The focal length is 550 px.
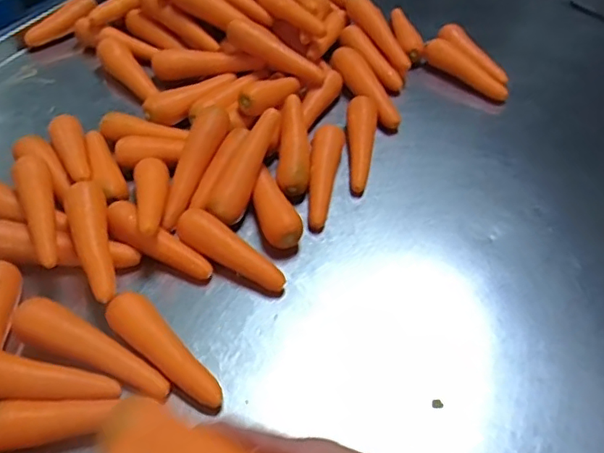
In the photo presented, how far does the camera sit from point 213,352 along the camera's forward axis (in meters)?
0.60

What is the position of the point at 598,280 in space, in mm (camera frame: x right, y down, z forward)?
(362, 66, 675)

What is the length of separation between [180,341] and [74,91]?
520 mm

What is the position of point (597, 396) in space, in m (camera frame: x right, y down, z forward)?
(0.312, 0.180, 0.586)

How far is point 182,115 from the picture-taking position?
2.668 ft

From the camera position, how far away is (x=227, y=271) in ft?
2.19

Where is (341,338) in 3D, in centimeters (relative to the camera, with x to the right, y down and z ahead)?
(4.5, 12.6, 62.6)

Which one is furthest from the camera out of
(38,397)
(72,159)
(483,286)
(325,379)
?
(72,159)

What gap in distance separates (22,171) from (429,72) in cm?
63.8

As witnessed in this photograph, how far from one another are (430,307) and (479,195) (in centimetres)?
19.7

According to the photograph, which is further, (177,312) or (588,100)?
(588,100)

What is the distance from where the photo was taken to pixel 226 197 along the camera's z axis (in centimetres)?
69.8

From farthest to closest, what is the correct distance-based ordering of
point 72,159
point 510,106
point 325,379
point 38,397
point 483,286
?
point 510,106 → point 72,159 → point 483,286 → point 325,379 → point 38,397

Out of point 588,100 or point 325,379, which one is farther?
point 588,100

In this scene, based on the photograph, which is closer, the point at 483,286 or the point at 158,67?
the point at 483,286

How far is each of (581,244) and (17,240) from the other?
27.34 inches

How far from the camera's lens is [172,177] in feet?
2.44

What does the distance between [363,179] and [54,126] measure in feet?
1.45

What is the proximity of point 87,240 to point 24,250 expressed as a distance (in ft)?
0.32

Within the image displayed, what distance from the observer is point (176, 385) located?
1.869ft

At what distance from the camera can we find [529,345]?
619mm

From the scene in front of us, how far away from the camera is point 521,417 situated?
0.56m

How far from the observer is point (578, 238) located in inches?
27.90
